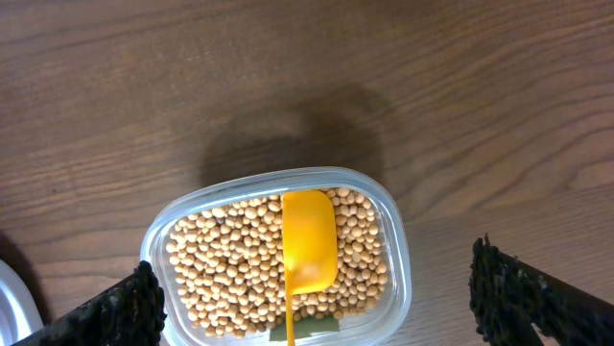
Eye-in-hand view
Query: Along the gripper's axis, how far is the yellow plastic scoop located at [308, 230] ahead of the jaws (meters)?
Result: 0.082 m
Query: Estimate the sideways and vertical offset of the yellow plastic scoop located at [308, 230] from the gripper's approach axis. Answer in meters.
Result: 0.002 m right and 0.037 m down
